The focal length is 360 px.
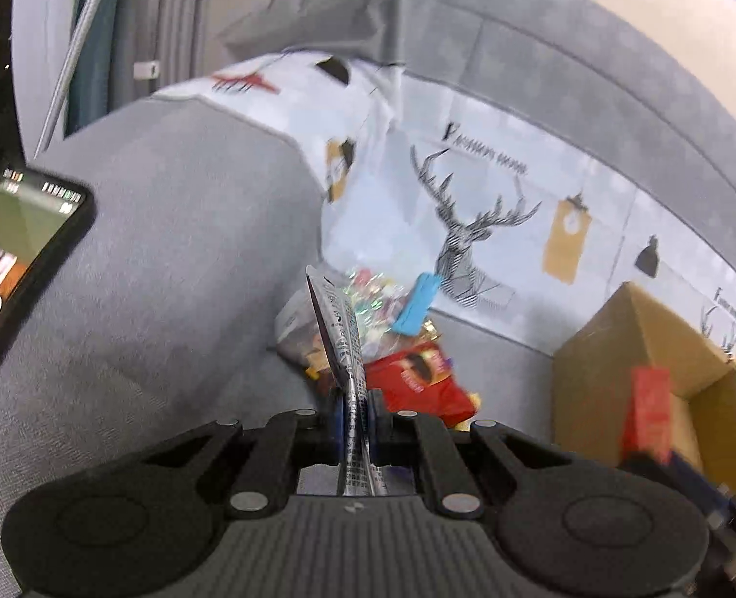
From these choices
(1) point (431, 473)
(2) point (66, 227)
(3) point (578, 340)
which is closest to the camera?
(1) point (431, 473)

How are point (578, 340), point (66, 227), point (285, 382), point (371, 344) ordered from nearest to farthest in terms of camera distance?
1. point (66, 227)
2. point (285, 382)
3. point (371, 344)
4. point (578, 340)

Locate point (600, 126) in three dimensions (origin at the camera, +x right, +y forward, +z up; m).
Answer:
(0.343, 0.404, 0.255)

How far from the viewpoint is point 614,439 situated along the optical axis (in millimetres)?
245

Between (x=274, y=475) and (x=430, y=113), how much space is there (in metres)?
0.477

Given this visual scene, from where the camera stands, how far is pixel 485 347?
37.3 centimetres

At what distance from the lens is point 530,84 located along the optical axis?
0.402m

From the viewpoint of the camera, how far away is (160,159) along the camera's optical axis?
0.576 feet

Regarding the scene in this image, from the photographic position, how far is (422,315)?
348 mm

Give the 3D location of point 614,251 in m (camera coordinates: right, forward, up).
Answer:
(0.375, 0.455, 0.075)

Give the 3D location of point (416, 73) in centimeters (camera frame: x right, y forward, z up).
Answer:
(6.7, 42.0, 30.6)

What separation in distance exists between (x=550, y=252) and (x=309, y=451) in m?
0.464

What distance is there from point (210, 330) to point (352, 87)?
360 mm

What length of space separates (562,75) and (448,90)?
6.88 inches

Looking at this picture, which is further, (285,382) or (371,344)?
(371,344)

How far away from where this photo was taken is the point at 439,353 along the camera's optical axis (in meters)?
0.315

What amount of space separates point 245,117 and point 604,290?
514 mm

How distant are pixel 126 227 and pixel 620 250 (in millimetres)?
593

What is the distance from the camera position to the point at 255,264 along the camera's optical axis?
0.213 meters

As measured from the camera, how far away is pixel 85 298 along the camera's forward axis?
0.389 ft

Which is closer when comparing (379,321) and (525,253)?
(379,321)

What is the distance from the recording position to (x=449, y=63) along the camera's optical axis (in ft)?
1.345

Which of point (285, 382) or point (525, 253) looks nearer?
point (285, 382)
